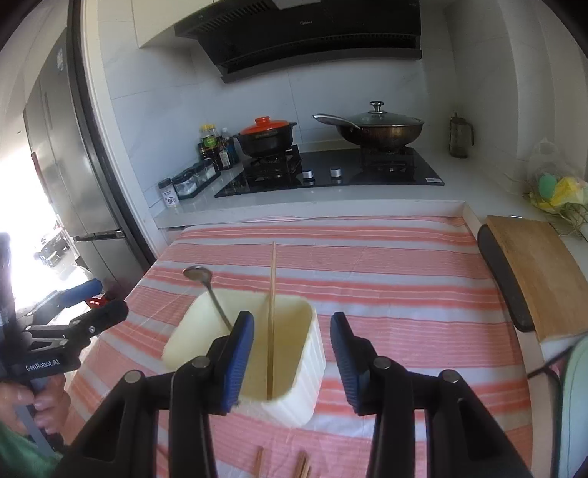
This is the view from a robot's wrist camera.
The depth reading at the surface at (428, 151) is 870 millimetres.
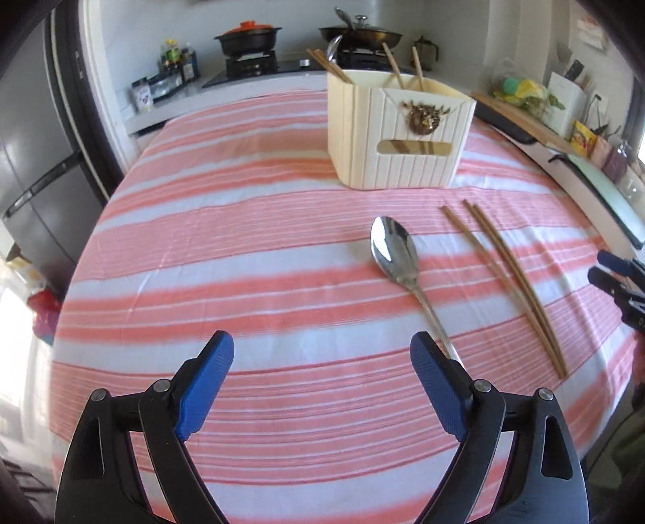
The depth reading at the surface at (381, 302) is 191 millimetres.
